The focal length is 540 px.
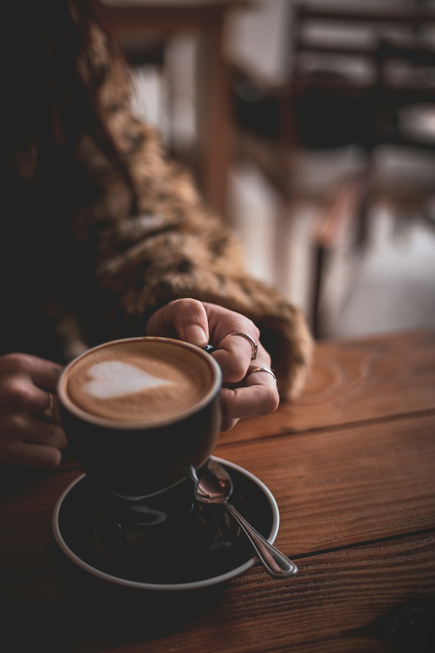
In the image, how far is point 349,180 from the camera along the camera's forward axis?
177 centimetres

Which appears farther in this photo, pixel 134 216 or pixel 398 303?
pixel 398 303

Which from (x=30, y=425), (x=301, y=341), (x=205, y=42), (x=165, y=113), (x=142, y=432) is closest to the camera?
(x=142, y=432)

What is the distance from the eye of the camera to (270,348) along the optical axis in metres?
0.63

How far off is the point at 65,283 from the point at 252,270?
1.76 meters

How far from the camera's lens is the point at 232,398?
401 mm

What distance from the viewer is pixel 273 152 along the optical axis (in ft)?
6.84

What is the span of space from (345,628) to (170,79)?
3.27 metres

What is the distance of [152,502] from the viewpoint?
0.41m

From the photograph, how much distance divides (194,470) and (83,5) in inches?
26.4

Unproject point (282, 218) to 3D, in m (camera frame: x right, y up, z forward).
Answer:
(0.32, 0.53, 2.64)

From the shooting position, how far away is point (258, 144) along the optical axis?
2.25m

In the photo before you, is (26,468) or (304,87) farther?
(304,87)

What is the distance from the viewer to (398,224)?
2607mm

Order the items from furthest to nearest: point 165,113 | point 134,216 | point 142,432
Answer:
point 165,113 > point 134,216 > point 142,432

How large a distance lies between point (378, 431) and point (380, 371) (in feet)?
0.45

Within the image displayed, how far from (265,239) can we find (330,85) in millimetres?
1114

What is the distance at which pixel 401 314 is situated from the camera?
5.13 ft

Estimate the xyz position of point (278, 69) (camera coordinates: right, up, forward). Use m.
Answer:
(0.50, 2.11, 4.40)

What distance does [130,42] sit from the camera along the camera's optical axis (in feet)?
8.47

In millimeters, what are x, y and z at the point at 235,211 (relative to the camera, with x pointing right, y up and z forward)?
(117, 723, 3375)

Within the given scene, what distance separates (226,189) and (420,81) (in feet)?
3.01

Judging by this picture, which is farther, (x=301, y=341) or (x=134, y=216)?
(x=134, y=216)
